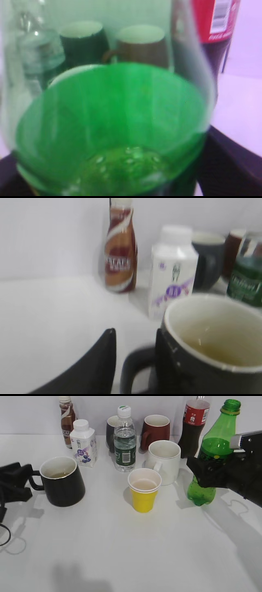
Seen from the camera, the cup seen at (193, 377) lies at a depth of 2.8 in.
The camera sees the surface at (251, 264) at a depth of 10.3 in.
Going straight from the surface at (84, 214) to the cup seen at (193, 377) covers 13.5 in.
